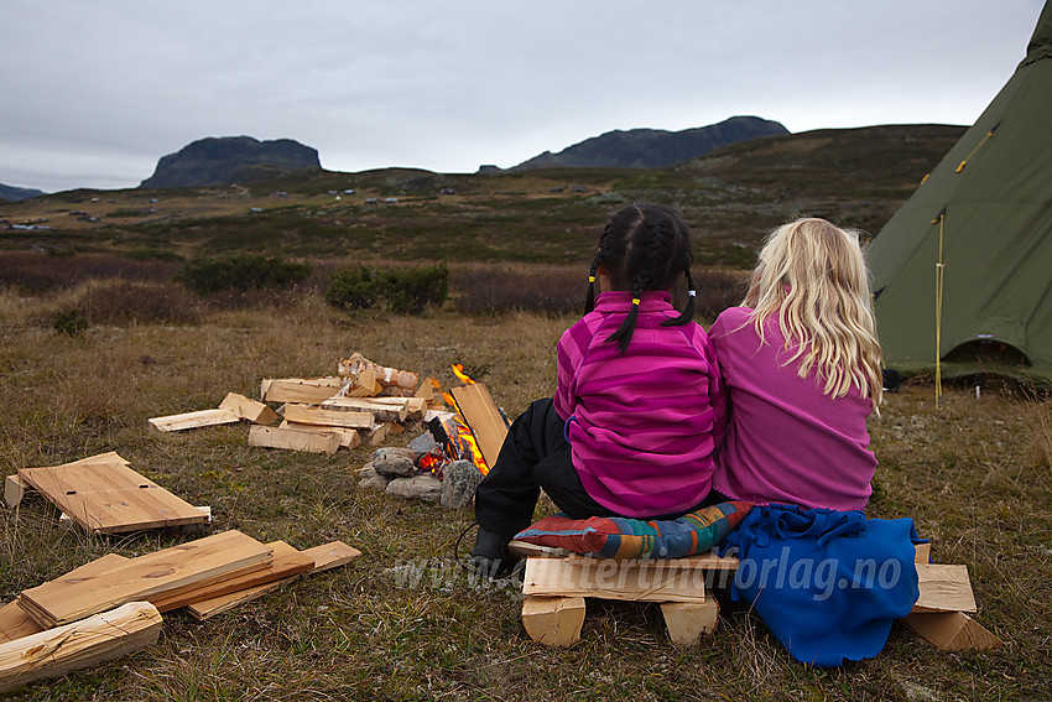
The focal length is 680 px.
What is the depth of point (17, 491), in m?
3.62
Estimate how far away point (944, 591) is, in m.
2.40
